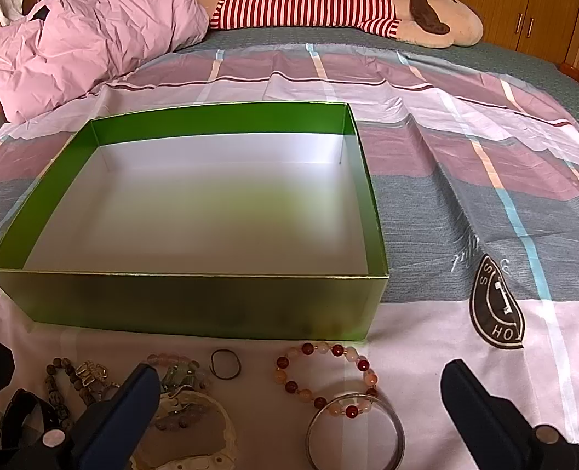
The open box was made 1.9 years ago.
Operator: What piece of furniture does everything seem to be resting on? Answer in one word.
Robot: Bed
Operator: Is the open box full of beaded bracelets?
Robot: No, the open box is empty, and the bracelets are lying in front of it.
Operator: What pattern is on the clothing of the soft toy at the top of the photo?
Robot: It has red and white stripes.
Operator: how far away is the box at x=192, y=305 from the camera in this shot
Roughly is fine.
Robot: Roughly 0.19m
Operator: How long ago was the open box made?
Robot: 1.9 years ago
